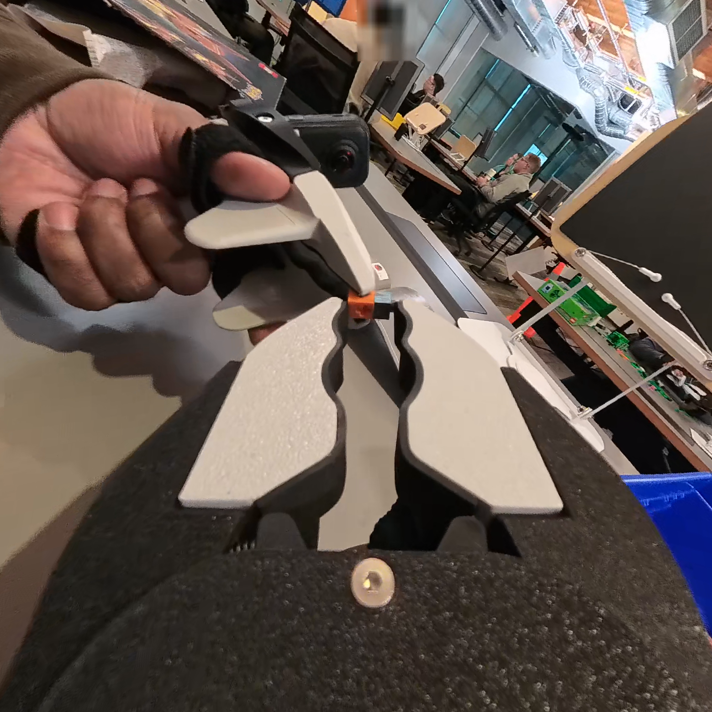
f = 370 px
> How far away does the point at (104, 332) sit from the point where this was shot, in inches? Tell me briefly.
From the lens, the point at (104, 332) is about 8.2 inches away.
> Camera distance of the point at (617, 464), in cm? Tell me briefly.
The distance between the lens and the point at (617, 464) is 48.7 centimeters.
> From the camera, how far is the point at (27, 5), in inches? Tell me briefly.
Looking through the camera, the point at (27, 5) is about 13.5 inches away.
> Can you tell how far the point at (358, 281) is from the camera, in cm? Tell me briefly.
The point at (358, 281) has a depth from the camera of 13.4 centimeters.
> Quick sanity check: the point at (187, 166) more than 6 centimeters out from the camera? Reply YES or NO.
YES
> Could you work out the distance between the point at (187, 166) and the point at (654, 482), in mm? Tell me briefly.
A string stretched from the point at (187, 166) to the point at (654, 482) would measure 314 millimeters.
